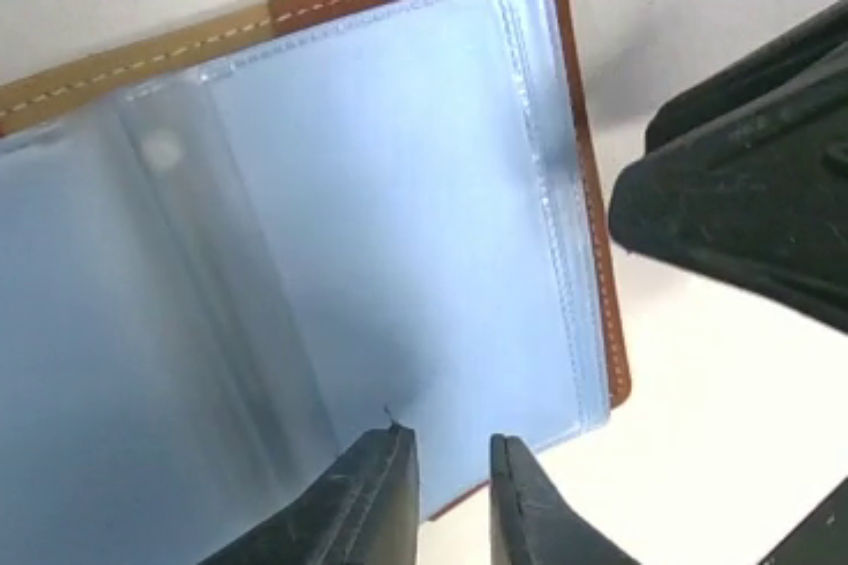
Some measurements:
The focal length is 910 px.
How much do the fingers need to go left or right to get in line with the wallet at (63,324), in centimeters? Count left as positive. 5.6
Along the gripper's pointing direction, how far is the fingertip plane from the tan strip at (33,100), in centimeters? 2.3
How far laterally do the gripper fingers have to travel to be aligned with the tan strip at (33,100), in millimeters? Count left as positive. 57
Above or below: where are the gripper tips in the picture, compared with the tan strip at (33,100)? below
